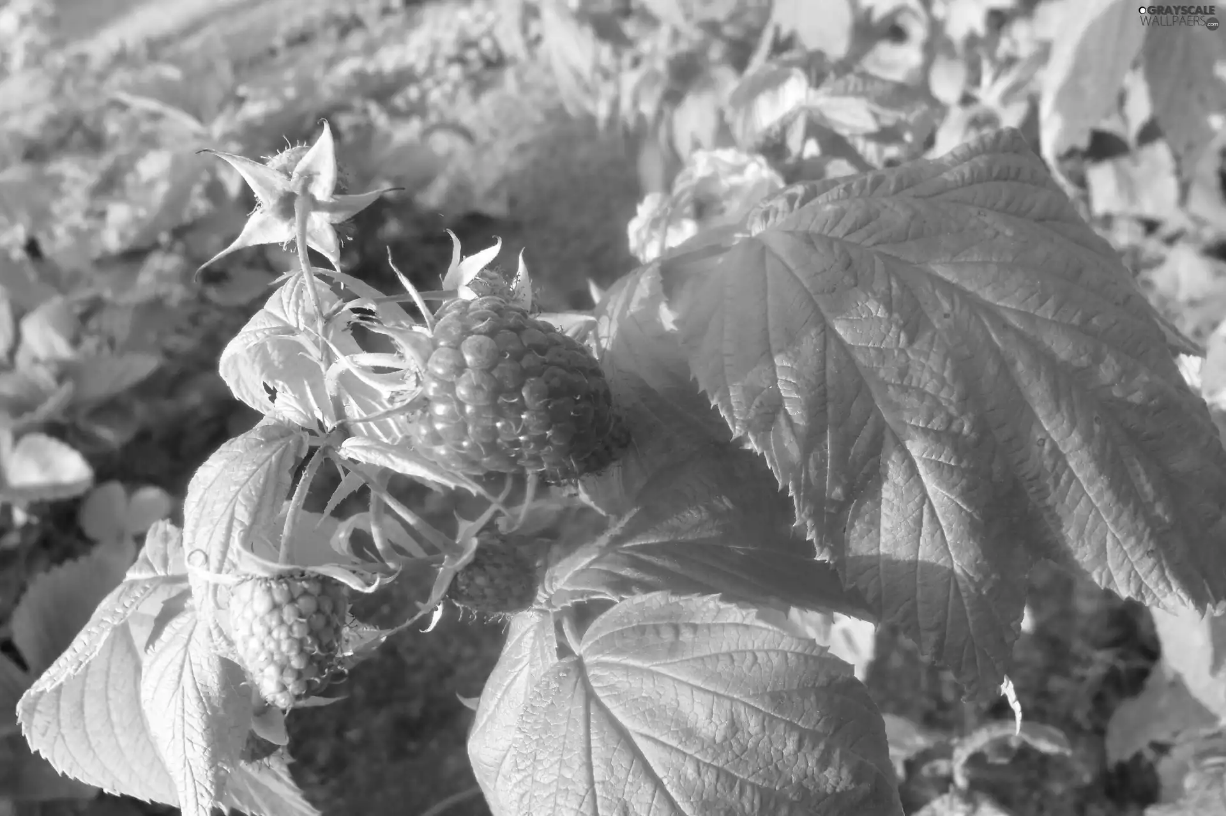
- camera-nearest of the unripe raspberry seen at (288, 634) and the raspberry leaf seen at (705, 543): the unripe raspberry
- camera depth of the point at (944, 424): 16 centimetres
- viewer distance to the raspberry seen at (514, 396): 15 centimetres
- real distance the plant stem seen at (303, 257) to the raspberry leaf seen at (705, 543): 7 centimetres
